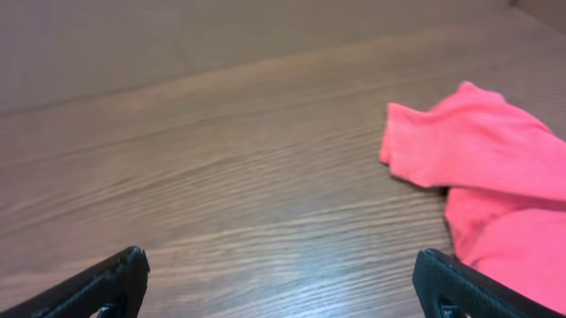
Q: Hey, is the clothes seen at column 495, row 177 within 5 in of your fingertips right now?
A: nope
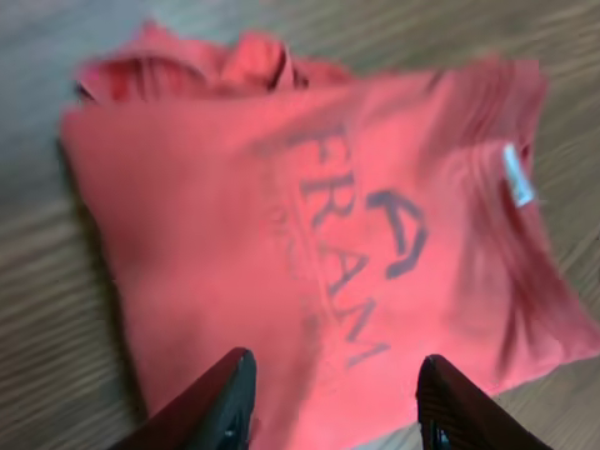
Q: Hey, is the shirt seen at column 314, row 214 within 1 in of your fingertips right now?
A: nope
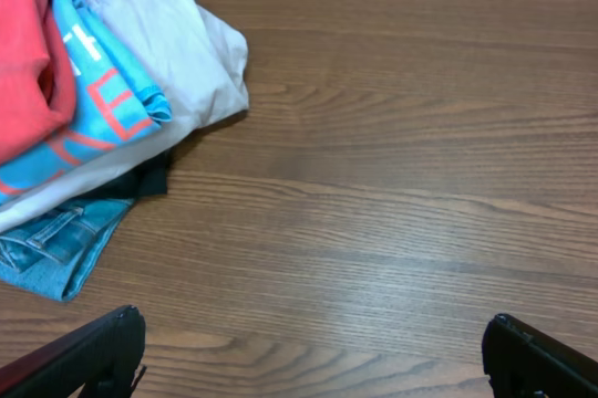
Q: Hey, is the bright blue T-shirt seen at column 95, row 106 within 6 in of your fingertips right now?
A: nope
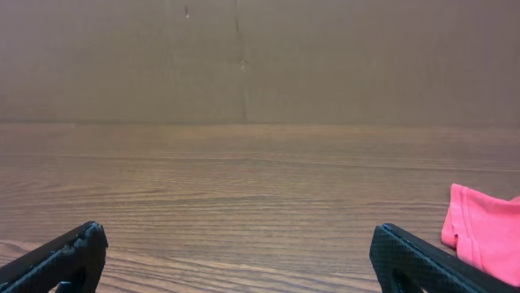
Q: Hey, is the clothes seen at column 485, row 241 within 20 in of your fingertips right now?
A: yep
